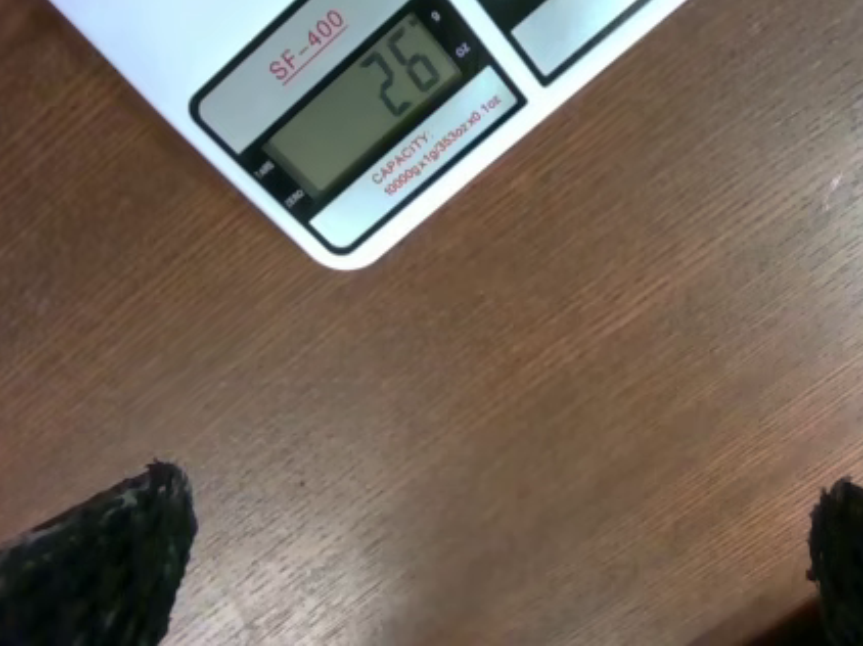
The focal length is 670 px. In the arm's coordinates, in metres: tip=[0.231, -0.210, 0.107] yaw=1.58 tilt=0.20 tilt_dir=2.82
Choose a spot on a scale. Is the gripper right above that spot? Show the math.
Scale: at (352, 43)
Going straight down, the gripper lands at: (487, 286)
Gap right in the image: about -0.033 m
Gap up in the image: about 0.070 m
Image right, in the arm's axes = (cos(yaw), sin(yaw)) = (cos(1.58), sin(1.58)) = (-0.009, 1.000)
Image up, in the arm's axes = (-sin(yaw), cos(yaw)) = (-1.000, -0.009)
Move = gap right * image right + gap up * image up = -0.033 * (-0.009, 1.000) + 0.070 * (-1.000, -0.009) = (-0.070, -0.034) m
Goal = tip + move = (0.231, -0.210) + (-0.070, -0.034) = (0.161, -0.244) m
Distance to move = sqrt((-0.070)^2 + (-0.034)^2) = 0.078 m
Lined up (within 0.02 m)? 0.078 >= 0.02, so no
